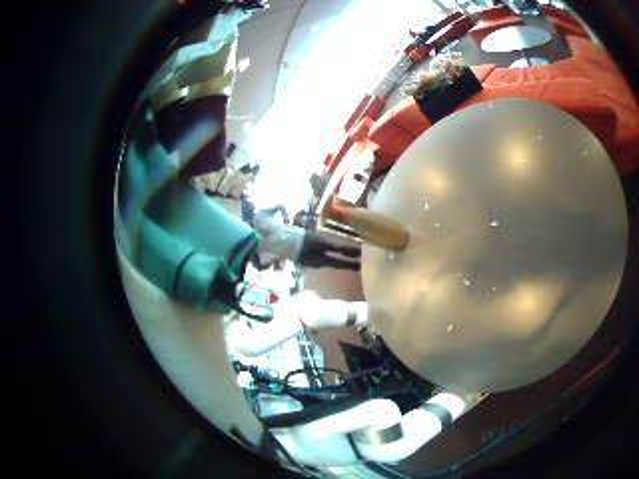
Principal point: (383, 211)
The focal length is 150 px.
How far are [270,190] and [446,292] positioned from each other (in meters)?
5.25

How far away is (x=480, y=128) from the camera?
391mm

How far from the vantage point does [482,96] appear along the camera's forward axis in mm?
558

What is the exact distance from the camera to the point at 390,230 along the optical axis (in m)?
0.45

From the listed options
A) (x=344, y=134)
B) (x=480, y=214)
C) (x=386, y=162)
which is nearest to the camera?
(x=480, y=214)

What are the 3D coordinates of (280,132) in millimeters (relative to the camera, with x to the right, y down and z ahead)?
(-3058, -2324, 3561)

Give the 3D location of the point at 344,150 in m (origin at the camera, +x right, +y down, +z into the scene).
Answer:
(-1.147, -1.766, 4.122)

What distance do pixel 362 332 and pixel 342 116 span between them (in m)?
5.43

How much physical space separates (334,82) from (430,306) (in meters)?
5.44

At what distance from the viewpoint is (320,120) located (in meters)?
4.09

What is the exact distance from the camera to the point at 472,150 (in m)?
0.40

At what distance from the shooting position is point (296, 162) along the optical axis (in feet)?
13.94

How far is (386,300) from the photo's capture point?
1.538 ft

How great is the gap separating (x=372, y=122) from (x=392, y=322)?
298.6cm

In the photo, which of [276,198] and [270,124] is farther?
[276,198]

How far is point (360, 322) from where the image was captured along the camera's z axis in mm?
491

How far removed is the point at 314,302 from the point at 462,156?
0.69 meters

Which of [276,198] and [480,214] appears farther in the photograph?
[276,198]

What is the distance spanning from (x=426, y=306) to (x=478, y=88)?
1028mm

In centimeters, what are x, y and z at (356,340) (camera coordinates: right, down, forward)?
(-35.1, 166.8, 153.0)

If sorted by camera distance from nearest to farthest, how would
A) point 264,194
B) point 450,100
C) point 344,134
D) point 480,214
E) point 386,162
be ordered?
point 480,214, point 450,100, point 386,162, point 264,194, point 344,134

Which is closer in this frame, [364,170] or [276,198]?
[364,170]

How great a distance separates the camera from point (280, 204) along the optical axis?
4.649 ft
